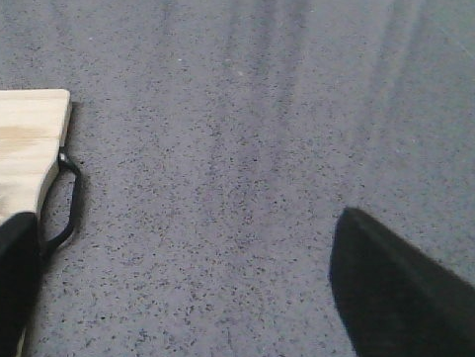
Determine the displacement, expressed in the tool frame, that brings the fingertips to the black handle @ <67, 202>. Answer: Shift 0.095 meters left, 0.125 meters down and 0.227 meters forward.
